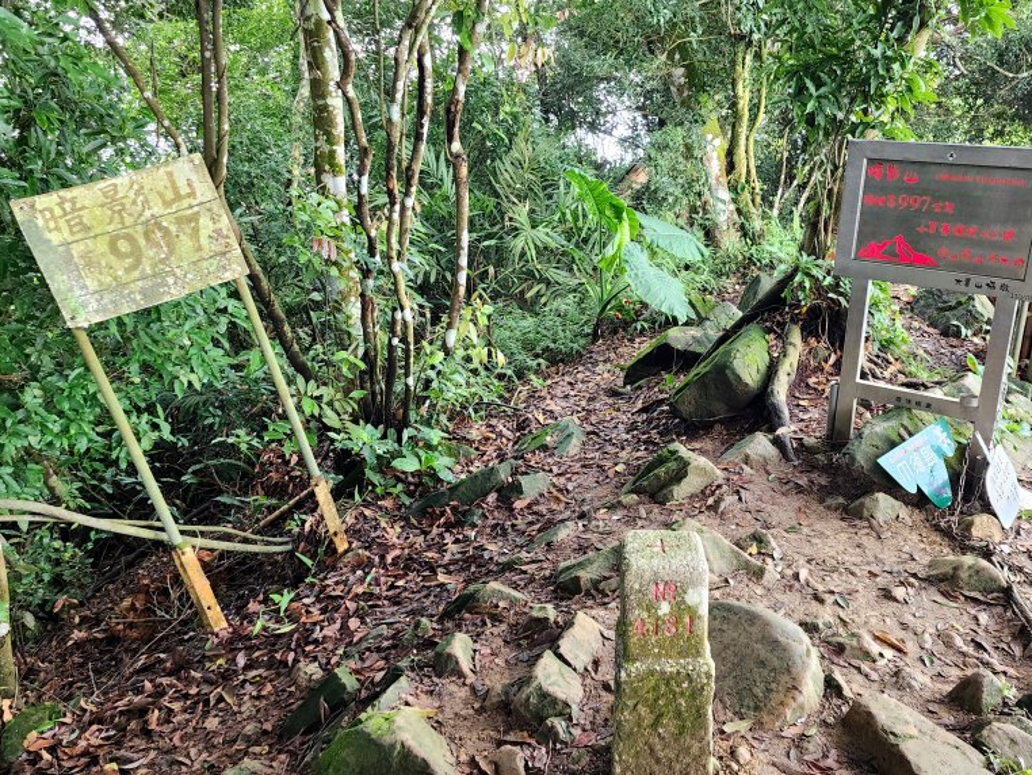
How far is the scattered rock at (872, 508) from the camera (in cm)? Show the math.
Edge pixels: (852, 502), (902, 517)
Actual size ≈ 25.3 cm
Size in pixels = √((902 - 852)² + (517 - 502)²) = 52 px
Focal length ≈ 760 px
Depth = focal length · actual size / size in pixels = 760 · 25.3 / 52 = 369.8 cm
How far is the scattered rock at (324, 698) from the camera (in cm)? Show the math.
Edge pixels: (284, 738), (352, 674)
Actual size ≈ 36.4 cm
Size in pixels = √((352 - 284)² + (738 - 674)²) = 93 px
Depth = focal length · actual size / size in pixels = 760 · 36.4 / 93 = 297.5 cm
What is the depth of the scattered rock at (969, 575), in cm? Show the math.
Edge pixels: (929, 560), (1005, 588)
Actual size ≈ 34.9 cm
Size in pixels = √((1005 - 929)² + (588 - 560)²) = 81 px
Depth = focal length · actual size / size in pixels = 760 · 34.9 / 81 = 327.5 cm
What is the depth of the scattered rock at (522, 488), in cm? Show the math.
Edge pixels: (500, 493), (551, 484)
Actual size ≈ 31.8 cm
Size in pixels = √((551 - 500)² + (493 - 484)²) = 52 px
Depth = focal length · actual size / size in pixels = 760 · 31.8 / 52 = 464.8 cm
